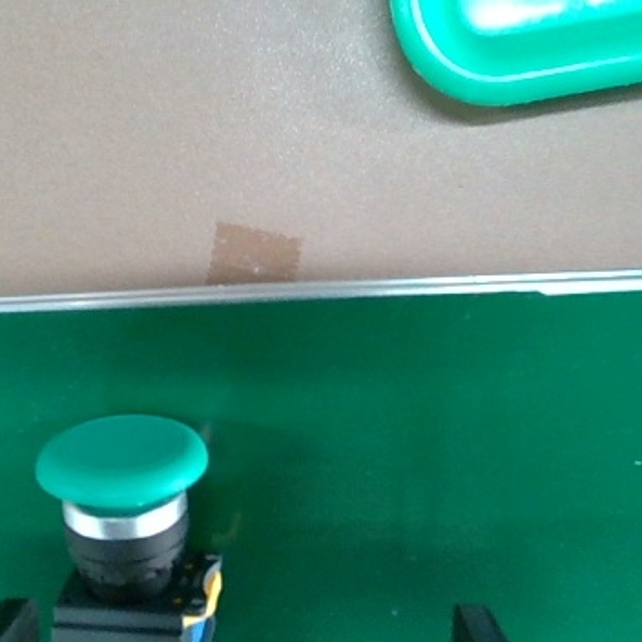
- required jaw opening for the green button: 3.9cm
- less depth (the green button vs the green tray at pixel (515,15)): The green button
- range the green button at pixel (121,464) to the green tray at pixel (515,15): 17.5cm
